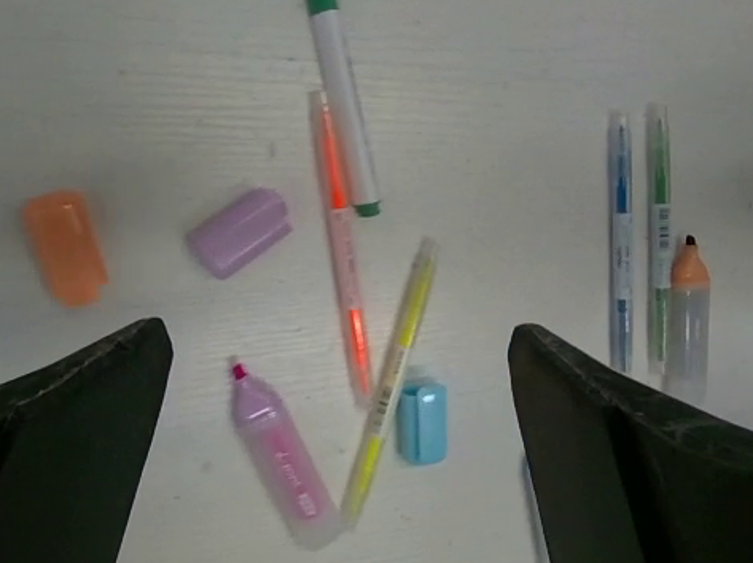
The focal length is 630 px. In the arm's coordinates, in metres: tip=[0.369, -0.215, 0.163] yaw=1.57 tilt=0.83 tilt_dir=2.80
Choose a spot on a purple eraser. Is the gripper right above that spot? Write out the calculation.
Purple eraser: pixel (234, 236)
Where the gripper would land: (245, 270)
Error right in the picture: about -0.005 m
Error up in the picture: about 0.015 m
Picture right, in the arm's axes = (cos(yaw), sin(yaw)) = (cos(1.57), sin(1.57)) = (0.001, 1.000)
Picture up, in the arm's axes = (-sin(yaw), cos(yaw)) = (-1.000, 0.001)
Move = error right * picture right + error up * picture up = -0.005 * (0.001, 1.000) + 0.015 * (-1.000, 0.001) = (-0.015, -0.005) m
New position = tip + move = (0.369, -0.215) + (-0.015, -0.005) = (0.354, -0.220) m
Length of the move = sqrt((-0.015)^2 + (-0.005)^2) = 0.016 m
Lined up (within 0.02 m)? 0.016 < 0.02, so yes
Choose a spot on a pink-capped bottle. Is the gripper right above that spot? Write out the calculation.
Pink-capped bottle: pixel (266, 427)
Where the gripper would land: (245, 270)
Error right in the picture: about 0.008 m
Error up in the picture: about -0.074 m
Picture right, in the arm's axes = (cos(yaw), sin(yaw)) = (cos(1.57), sin(1.57)) = (0.001, 1.000)
Picture up, in the arm's axes = (-sin(yaw), cos(yaw)) = (-1.000, 0.001)
Move = error right * picture right + error up * picture up = 0.008 * (0.001, 1.000) + (-0.074) * (-1.000, 0.001) = (0.074, 0.008) m
New position = tip + move = (0.369, -0.215) + (0.074, 0.008) = (0.443, -0.207) m
Length of the move = sqrt(0.074^2 + 0.008^2) = 0.074 m
Lined up (within 0.02 m)? 0.074 >= 0.02, so no
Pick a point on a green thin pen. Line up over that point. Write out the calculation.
Green thin pen: pixel (659, 156)
Where the gripper would land: (245, 270)
Error right in the picture: about 0.230 m
Error up in the picture: about 0.052 m
Picture right, in the arm's axes = (cos(yaw), sin(yaw)) = (cos(1.57), sin(1.57)) = (0.001, 1.000)
Picture up, in the arm's axes = (-sin(yaw), cos(yaw)) = (-1.000, 0.001)
Move = error right * picture right + error up * picture up = 0.230 * (0.001, 1.000) + 0.052 * (-1.000, 0.001) = (-0.052, 0.230) m
New position = tip + move = (0.369, -0.215) + (-0.052, 0.230) = (0.317, 0.015) m
Length of the move = sqrt((-0.052)^2 + 0.230^2) = 0.236 m
Lined up to begin with (within 0.02 m)? 0.236 >= 0.02, so no
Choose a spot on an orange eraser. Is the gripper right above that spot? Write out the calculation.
Orange eraser: pixel (58, 220)
Where the gripper would land: (245, 270)
Error right in the picture: about -0.073 m
Error up in the picture: about 0.023 m
Picture right, in the arm's axes = (cos(yaw), sin(yaw)) = (cos(1.57), sin(1.57)) = (0.001, 1.000)
Picture up, in the arm's axes = (-sin(yaw), cos(yaw)) = (-1.000, 0.001)
Move = error right * picture right + error up * picture up = -0.073 * (0.001, 1.000) + 0.023 * (-1.000, 0.001) = (-0.023, -0.073) m
New position = tip + move = (0.369, -0.215) + (-0.023, -0.073) = (0.346, -0.288) m
Length of the move = sqrt((-0.023)^2 + (-0.073)^2) = 0.077 m
Lined up (within 0.02 m)? 0.077 >= 0.02, so no
